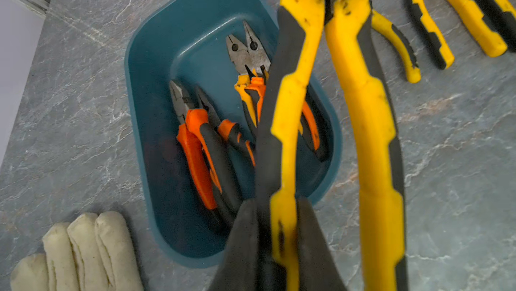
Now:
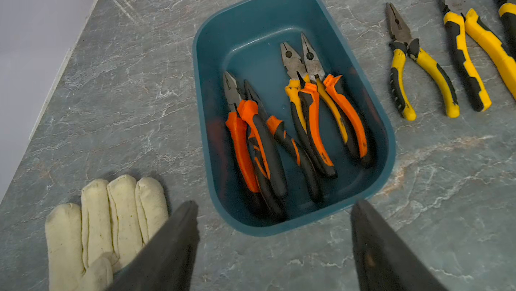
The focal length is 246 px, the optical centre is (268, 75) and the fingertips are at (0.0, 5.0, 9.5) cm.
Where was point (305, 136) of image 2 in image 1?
[257, 136]
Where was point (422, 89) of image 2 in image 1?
[380, 56]
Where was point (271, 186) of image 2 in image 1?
[225, 201]
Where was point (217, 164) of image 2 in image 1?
[170, 186]
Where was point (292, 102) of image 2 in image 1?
[243, 100]
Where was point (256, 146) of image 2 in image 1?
[207, 159]
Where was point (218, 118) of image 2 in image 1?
[169, 133]
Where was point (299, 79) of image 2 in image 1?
[248, 73]
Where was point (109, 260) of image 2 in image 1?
out of view
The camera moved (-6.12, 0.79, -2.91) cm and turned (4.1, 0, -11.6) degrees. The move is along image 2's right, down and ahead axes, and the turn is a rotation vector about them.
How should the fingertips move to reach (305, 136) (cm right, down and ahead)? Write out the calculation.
Same point in image 1: (257, 136)
Lens distortion: small
Without the rotation = (257, 136) rotated by (-4.1, 0, 11.6) degrees = (243, 151)
Parallax in x = 243 - 305 = -62 px
Pixels from centre = 243 - 268 = -25 px
Depth = (focal length × move right - pixels from centre × move ahead) / parallax = (246 × (-6.12) - (-25) × (-2.91)) / (-62) = (-1505.52 - 72.75) / (-62) = -1578.27 / (-62) = 25.5 cm
Right of the camera ≈ 3.8 cm
Down from the camera ≈ 5.9 cm
Offset = (right, down, depth) - fingertips = (3.8, 5.9, 25.5) - (0.0, 5.0, 9.5) = (3.8, 0.9, 16.0) cm
Would closing now pinch that exact spot? no
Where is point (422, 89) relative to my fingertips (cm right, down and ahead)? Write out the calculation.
Same point in image 1: (380, 56)
Lens distortion: small
Without the rotation = (380, 56) rotated by (-4.1, 0, 11.6) degrees = (380, 96)
Parallax in x = 380 - 422 = -42 px
Pixels from centre = 380 - 268 = 112 px
Depth = (focal length × move right - pixels from centre × move ahead) / parallax = (246 × (-6.12) - 112 × (-2.91)) / (-42) = (-1505.52 - (-325.92)) / (-42) = -1179.6 / (-42) = 28.1 cm
Right of the camera = (x - centre x) × depth / focal length = (422 - 268) × 28.1 / 246 = 17.6 cm
Down from the camera = (y - centre y) × depth / focal length = (89 - 75) × 28.1 / 246 = 1.6 cm
Offset = (right, down, depth) - fingertips = (17.6, 1.6, 28.1) - (0.0, 5.0, 9.5) = (17.6, -3.4, 18.6) cm
Would closing now pinch that exact spot? no
